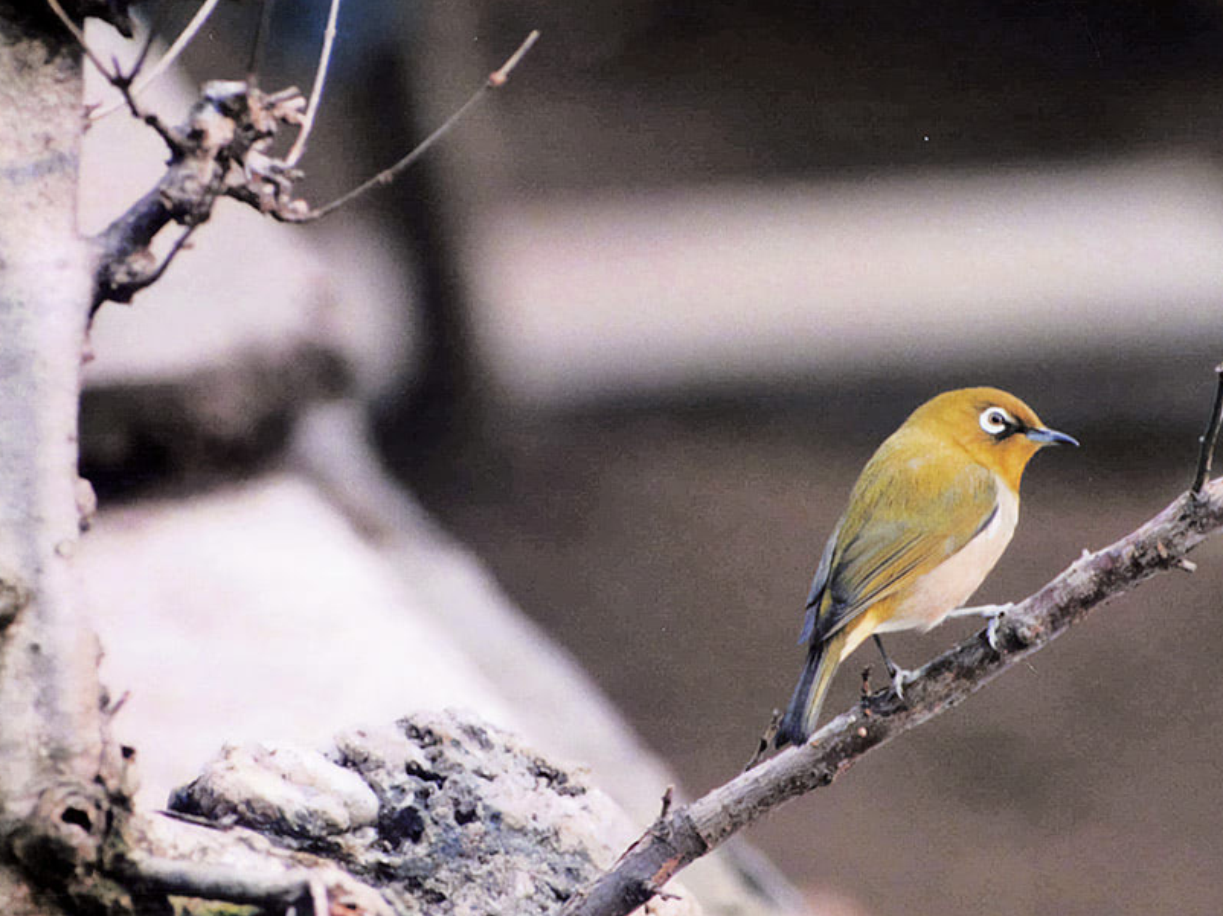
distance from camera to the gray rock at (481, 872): 76 cm
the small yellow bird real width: 5 cm
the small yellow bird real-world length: 11 cm
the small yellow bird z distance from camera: 76 cm
